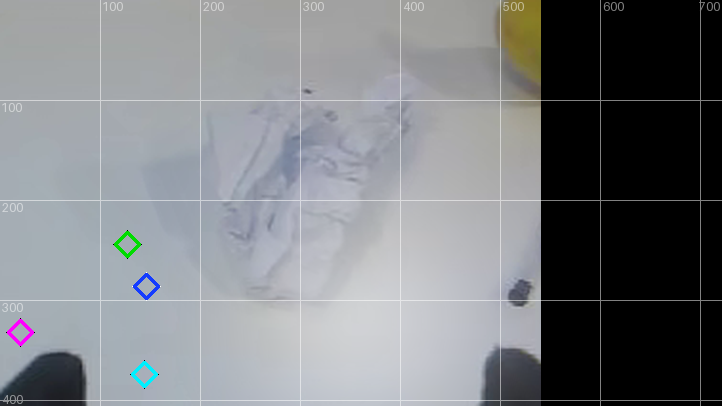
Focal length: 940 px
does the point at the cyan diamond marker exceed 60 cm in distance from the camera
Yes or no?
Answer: no
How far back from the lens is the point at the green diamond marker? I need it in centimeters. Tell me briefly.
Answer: Depth: 40.8 cm.
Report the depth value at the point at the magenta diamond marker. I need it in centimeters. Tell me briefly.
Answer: 37.9 cm, roughly.
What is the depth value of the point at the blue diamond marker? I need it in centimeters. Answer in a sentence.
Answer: That's 39.6 cm.
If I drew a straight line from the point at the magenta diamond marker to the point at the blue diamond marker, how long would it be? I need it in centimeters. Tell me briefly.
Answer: Somewhere around 5.4 cm.
